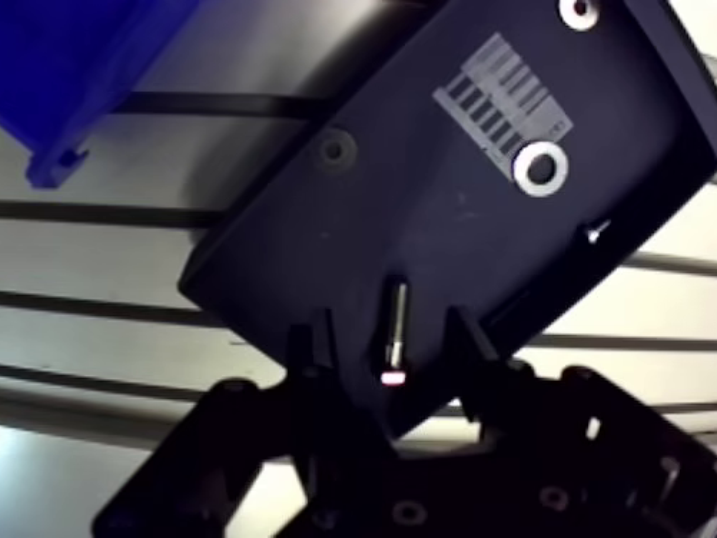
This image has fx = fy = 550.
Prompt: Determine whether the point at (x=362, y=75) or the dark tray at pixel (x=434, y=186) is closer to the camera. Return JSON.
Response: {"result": "point at (x=362, y=75)"}

